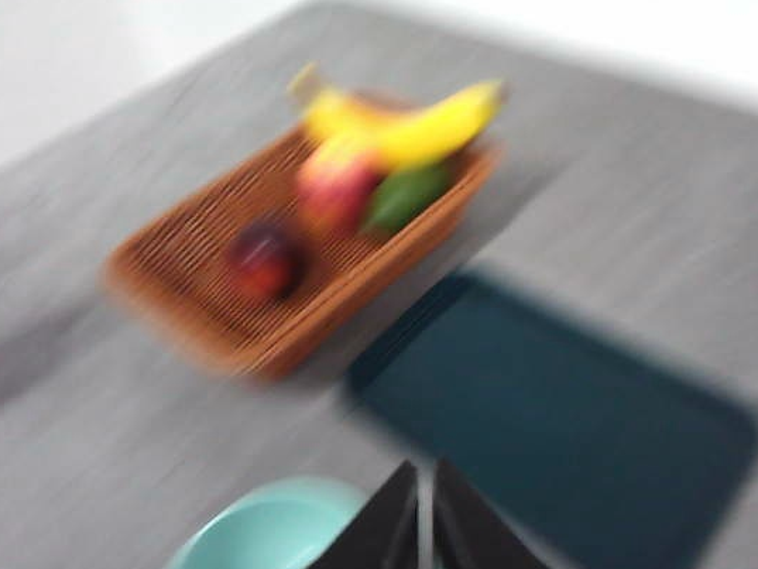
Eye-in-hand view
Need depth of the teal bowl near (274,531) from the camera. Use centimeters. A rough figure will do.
The distance from the camera to the teal bowl near (274,531) is 38cm.
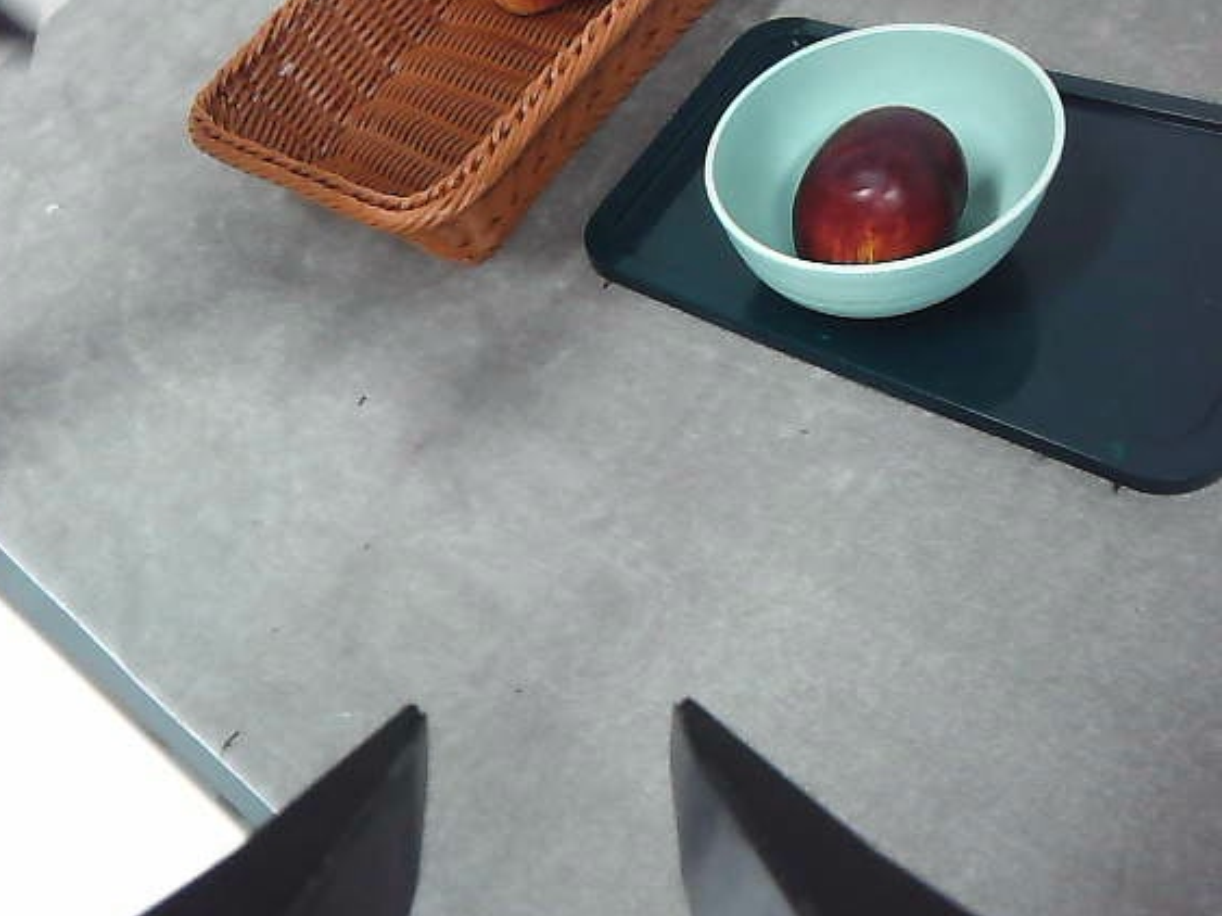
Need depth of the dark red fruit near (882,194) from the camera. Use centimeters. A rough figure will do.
The distance from the camera to the dark red fruit near (882,194) is 34cm.
